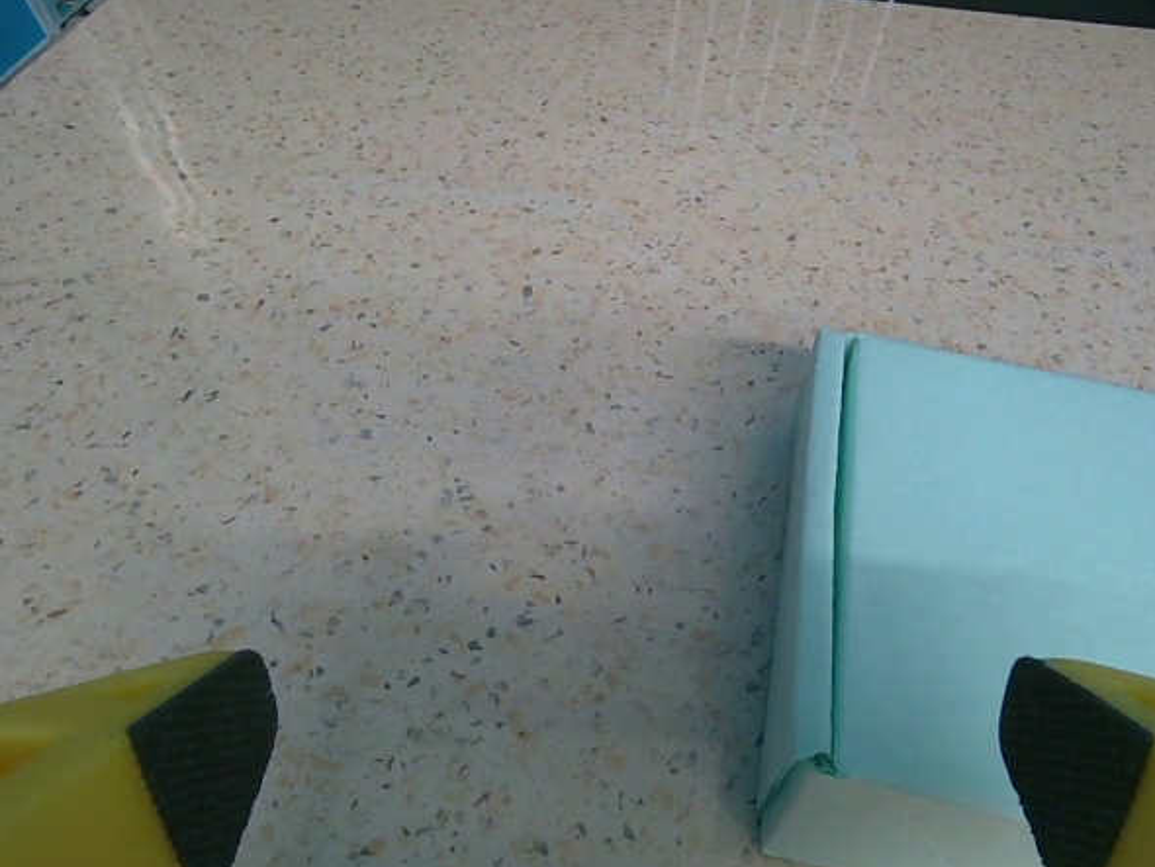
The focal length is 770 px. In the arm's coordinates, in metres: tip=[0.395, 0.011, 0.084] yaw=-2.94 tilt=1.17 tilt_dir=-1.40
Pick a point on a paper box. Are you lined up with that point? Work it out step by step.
Paper box: pixel (989, 515)
Going straight down, the gripper lands at: (607, 831)
Gap right in the image: about 0.071 m
Gap up in the image: about 0.049 m
Image right, in the arm's axes = (cos(yaw), sin(yaw)) = (cos(-2.94), sin(-2.94)) = (-0.980, -0.200)
Image up, in the arm's axes = (-sin(yaw), cos(yaw)) = (0.200, -0.980)
Move = gap right * image right + gap up * image up = 0.071 * (-0.980, -0.200) + 0.049 * (0.200, -0.980) = (-0.060, -0.062) m
New position = tip + move = (0.395, 0.011) + (-0.060, -0.062) = (0.335, -0.051) m
Length of the move = sqrt((-0.060)^2 + (-0.062)^2) = 0.086 m
Lined up (within 0.02 m)? 0.086 >= 0.02, so no
